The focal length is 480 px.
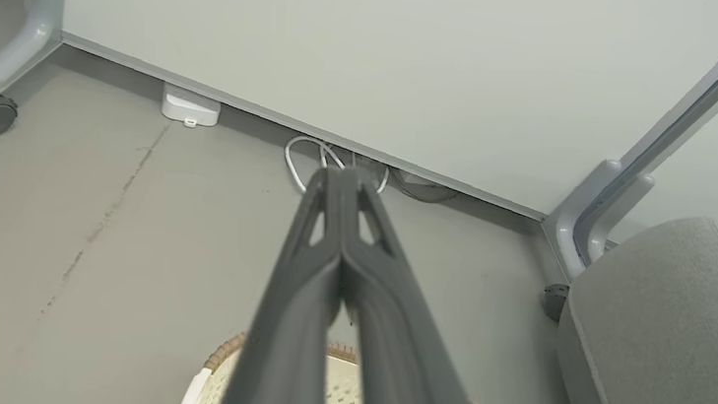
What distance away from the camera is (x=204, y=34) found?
2.306 feet

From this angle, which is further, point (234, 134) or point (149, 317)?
point (234, 134)

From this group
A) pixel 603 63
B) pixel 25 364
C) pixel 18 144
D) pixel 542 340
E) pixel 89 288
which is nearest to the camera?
pixel 25 364

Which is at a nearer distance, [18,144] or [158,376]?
[158,376]

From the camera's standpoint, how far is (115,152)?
695 millimetres

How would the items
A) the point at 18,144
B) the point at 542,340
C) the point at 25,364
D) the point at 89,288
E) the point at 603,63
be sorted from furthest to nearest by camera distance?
the point at 542,340, the point at 603,63, the point at 18,144, the point at 89,288, the point at 25,364

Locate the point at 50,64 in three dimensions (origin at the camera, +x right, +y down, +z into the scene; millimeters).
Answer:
(-504, -224, 753)

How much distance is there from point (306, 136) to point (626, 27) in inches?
22.02

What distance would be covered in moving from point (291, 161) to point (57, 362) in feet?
1.529

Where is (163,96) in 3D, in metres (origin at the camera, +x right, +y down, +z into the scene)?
(-0.339, -0.185, 0.817)

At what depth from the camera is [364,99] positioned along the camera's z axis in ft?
2.539

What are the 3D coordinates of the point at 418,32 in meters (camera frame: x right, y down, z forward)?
(0.088, -0.252, 0.690)

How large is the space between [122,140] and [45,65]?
20.1 cm

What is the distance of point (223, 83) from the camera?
0.759 meters

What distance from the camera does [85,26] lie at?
69.7cm

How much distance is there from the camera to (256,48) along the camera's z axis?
715mm

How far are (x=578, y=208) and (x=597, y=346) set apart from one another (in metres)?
0.346

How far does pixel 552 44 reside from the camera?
69.9 centimetres

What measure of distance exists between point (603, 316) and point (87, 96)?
0.826 m

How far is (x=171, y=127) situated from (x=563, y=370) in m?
0.704

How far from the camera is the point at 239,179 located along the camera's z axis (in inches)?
30.17

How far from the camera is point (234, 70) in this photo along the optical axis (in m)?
0.743
